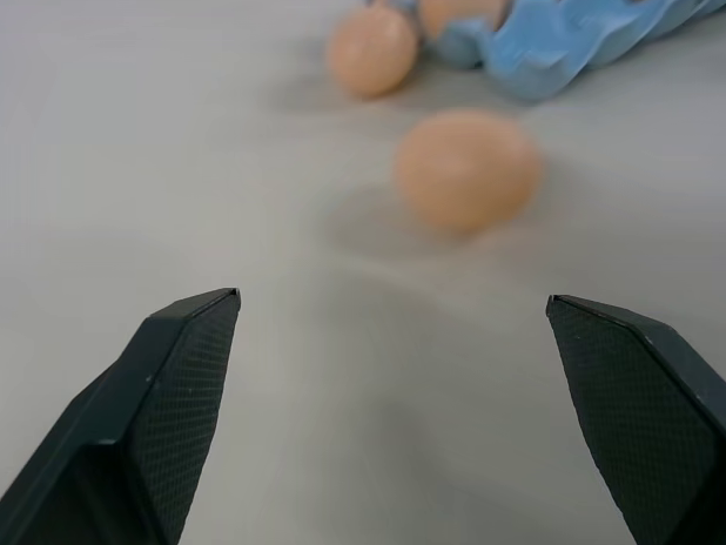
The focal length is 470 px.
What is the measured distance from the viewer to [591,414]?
8.4cm

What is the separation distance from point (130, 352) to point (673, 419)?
0.078 meters

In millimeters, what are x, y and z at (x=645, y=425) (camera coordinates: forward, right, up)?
(69, 43, -23)

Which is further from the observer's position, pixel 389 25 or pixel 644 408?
pixel 389 25

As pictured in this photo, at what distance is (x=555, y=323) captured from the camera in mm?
101

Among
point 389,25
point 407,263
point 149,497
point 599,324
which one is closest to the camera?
point 149,497

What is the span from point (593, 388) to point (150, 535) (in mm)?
76

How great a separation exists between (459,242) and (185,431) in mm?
113

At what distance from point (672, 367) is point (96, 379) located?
0.083 m

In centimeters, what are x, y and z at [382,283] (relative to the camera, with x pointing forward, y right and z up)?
(15.2, 0.6, -0.4)

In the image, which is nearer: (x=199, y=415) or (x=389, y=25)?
(x=199, y=415)

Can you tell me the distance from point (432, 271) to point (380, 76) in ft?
0.388

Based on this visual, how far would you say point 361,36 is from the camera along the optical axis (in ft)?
0.714

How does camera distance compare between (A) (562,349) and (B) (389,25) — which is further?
(B) (389,25)

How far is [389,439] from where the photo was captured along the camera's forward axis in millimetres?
111

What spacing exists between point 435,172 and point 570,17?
0.473 feet

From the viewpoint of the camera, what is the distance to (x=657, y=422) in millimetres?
67

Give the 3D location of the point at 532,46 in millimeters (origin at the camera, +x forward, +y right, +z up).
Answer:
(221, 81, 109)

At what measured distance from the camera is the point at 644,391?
0.228 feet

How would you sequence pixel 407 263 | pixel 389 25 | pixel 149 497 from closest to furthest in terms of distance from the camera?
pixel 149 497 → pixel 407 263 → pixel 389 25

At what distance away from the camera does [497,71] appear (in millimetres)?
217

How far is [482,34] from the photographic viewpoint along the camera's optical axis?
21.2 cm

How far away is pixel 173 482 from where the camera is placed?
0.067 meters
